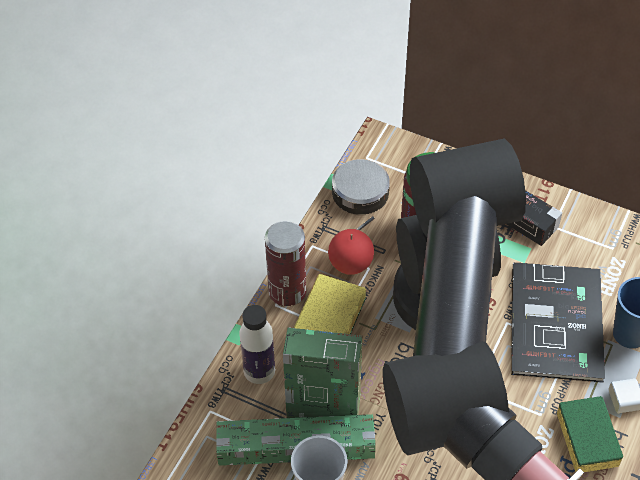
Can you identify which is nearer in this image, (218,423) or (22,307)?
(218,423)

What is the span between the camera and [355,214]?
1782 millimetres

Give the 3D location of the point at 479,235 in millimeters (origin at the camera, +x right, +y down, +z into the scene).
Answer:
(182, -5, 1385)

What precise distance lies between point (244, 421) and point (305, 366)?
0.132 m

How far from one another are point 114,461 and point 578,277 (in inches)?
40.90

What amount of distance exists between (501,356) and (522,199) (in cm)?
30.2

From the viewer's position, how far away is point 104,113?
2.851 meters

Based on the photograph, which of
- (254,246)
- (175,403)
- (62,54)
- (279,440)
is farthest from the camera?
(62,54)

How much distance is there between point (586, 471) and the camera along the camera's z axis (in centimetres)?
153.4

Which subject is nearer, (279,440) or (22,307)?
(279,440)

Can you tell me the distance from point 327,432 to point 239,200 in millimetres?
1221

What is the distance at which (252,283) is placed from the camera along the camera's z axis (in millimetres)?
2558

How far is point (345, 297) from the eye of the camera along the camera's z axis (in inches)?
65.59

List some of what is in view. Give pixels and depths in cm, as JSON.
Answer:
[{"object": "bottle", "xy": [257, 345], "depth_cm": 154.0}, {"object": "book", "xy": [557, 322], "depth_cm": 165.9}]

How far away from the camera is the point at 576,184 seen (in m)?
2.073

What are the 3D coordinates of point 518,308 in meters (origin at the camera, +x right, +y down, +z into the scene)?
(0.274, 0.095, 1.673)

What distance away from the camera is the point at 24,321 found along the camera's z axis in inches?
98.60

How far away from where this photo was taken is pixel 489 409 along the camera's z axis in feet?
4.205
